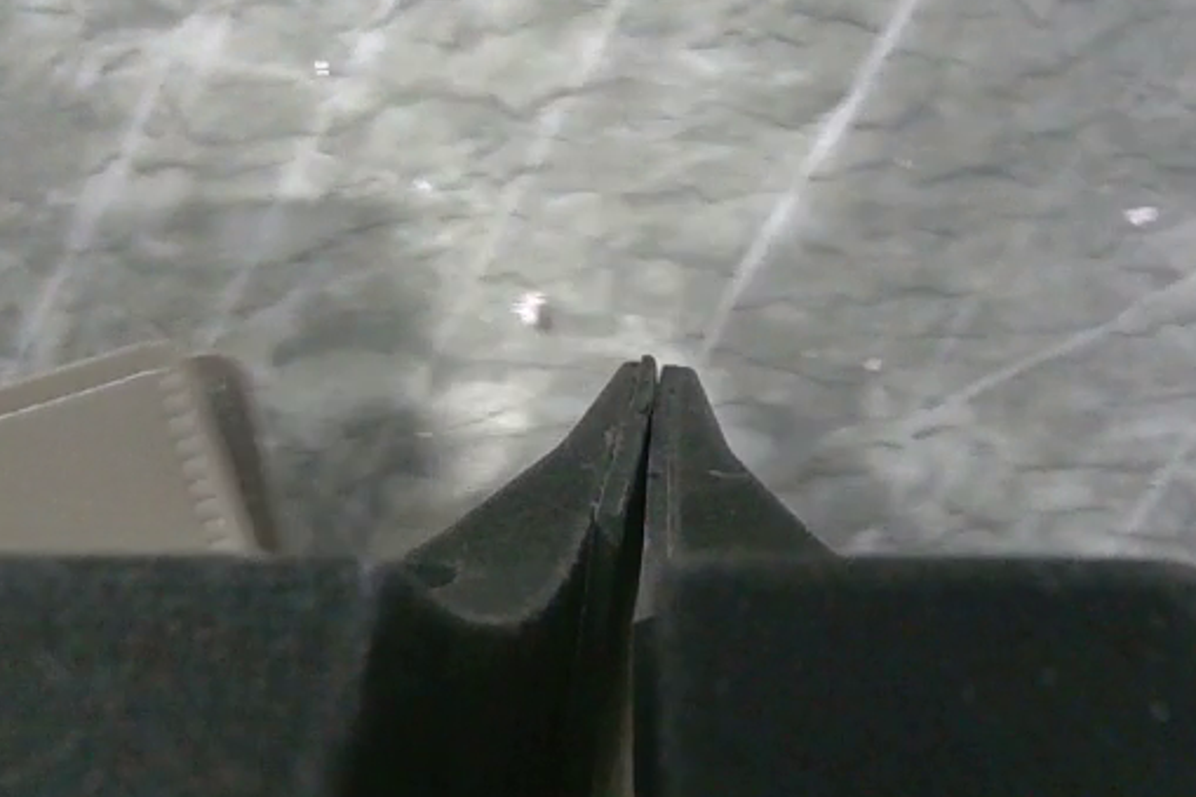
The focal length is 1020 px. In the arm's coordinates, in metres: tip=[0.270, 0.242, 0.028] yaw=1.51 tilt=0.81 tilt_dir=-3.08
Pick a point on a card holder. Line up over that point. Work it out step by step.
Card holder: at (92, 461)
Where the gripper would land: (675, 364)
Gap right in the image ≈ -0.067 m
Gap up in the image ≈ -0.006 m
Image right, in the arm's axes = (cos(yaw), sin(yaw)) = (cos(1.51), sin(1.51)) = (0.061, 0.998)
Image up, in the arm's axes = (-sin(yaw), cos(yaw)) = (-0.998, 0.061)
Move = gap right · image right + gap up · image up = -0.067 · (0.061, 0.998) + (-0.006) · (-0.998, 0.061) = (0.002, -0.067) m
Target = tip + move = (0.270, 0.242) + (0.002, -0.067) = (0.272, 0.175) m
Distance to move = √(0.002² + (-0.067)²) = 0.067 m
Lined up before the move (within 0.02 m)? 0.067 ≥ 0.02, so no
